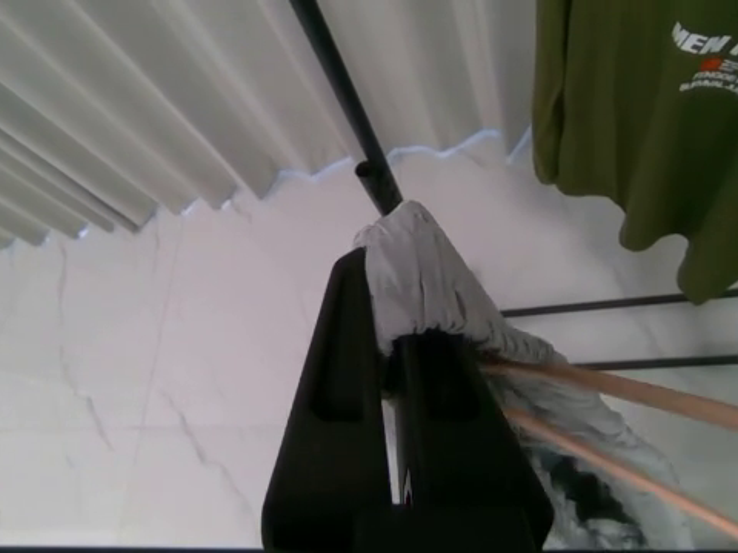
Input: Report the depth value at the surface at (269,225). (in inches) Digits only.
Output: 63.6
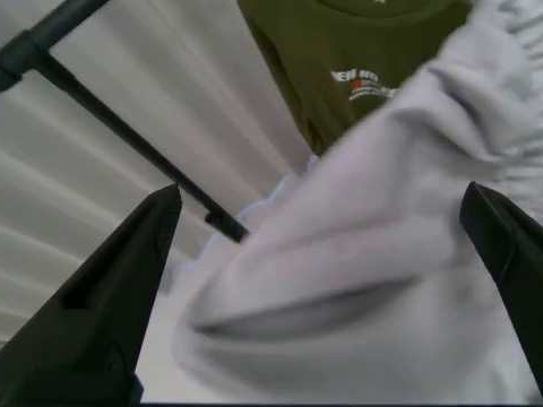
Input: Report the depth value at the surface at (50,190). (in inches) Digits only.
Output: 47.6
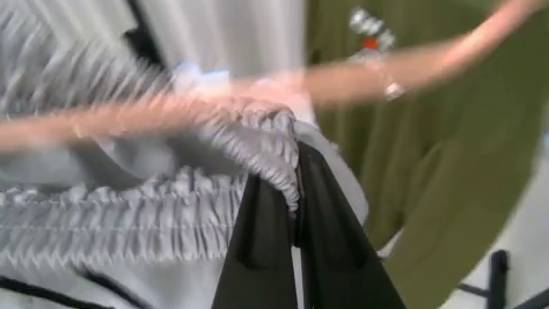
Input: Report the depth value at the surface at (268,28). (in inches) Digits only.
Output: 50.7
